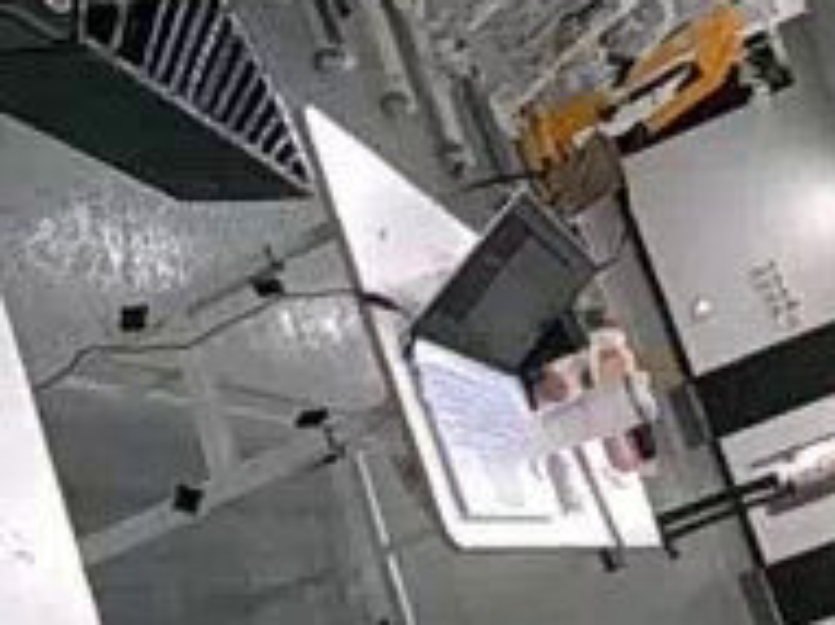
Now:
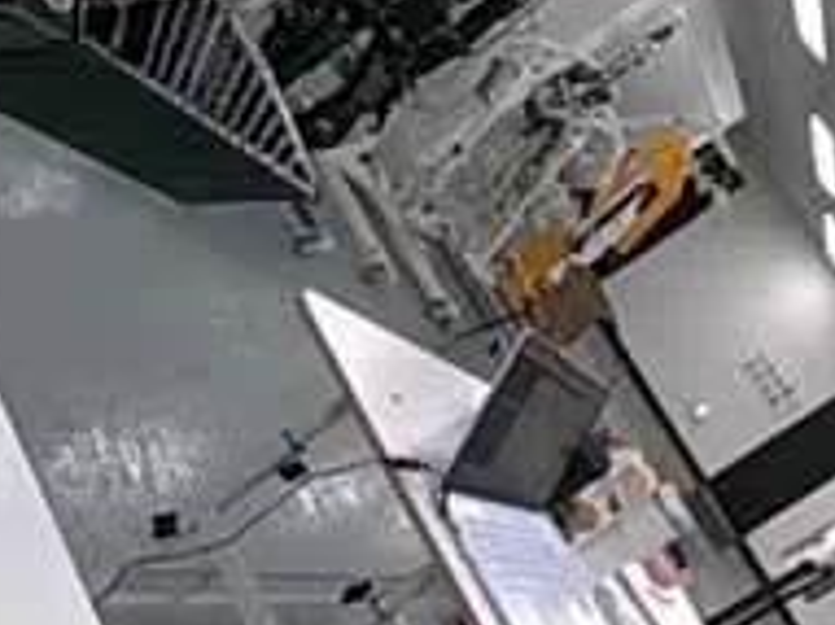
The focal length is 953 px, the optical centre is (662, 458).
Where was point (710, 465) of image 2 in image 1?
[700, 363]
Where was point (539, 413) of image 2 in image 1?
[522, 276]
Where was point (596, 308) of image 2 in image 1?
[613, 182]
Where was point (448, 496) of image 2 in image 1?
[416, 340]
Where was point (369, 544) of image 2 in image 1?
[330, 372]
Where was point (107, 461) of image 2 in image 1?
[87, 242]
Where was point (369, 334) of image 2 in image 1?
[370, 167]
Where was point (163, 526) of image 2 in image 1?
[132, 319]
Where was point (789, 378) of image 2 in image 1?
[795, 291]
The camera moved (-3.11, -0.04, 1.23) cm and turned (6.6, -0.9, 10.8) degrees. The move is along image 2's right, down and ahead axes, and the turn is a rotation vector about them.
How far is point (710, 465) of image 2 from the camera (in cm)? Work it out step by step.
Same point in image 1: (700, 363)
Lens distortion: small
With the camera's turn undone = (700, 363) rotated by (-6.6, 0.9, -10.8) degrees = (707, 466)
Shift in x = 707 - 710 = -3 px, too small to triangulate
Depth by eye ≈ 881.9 cm
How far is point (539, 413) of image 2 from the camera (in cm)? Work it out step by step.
Same point in image 1: (522, 276)
Lens distortion: small
With the camera's turn undone = (522, 276) rotated by (-6.6, 0.9, -10.8) degrees = (518, 415)
Shift in x = 518 - 539 = -21 px
Pixels from centre = 518 - 662 = -144 px
Depth = (focal length × move right - pixels from centre × move ahead) / shift = (953 × (-3.11) - (-144) × 1.23) / (-21) = (-2963.83 - (-177.12)) / (-21) = -2786.71 / (-21) = 132.7 cm
